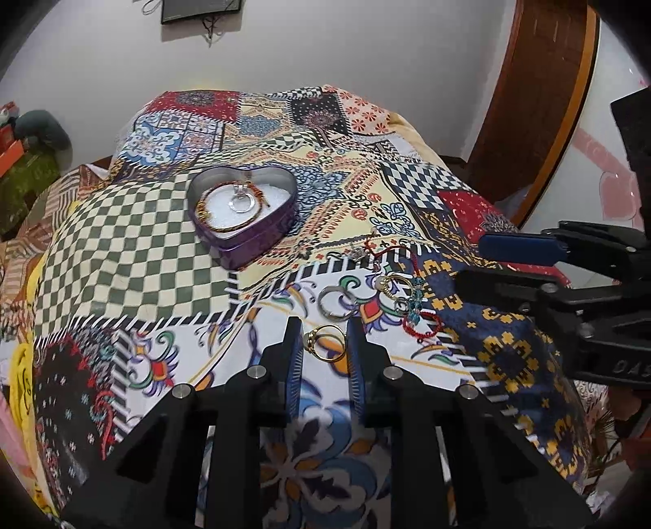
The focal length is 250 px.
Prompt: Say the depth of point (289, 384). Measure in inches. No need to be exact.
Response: It's about 3 inches away.

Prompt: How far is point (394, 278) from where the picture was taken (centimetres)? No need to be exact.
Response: 16 centimetres.

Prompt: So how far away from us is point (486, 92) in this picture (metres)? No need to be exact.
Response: Somewhere near 1.37 metres.

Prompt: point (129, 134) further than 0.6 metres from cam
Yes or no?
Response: No

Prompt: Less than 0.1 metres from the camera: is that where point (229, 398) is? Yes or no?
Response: Yes

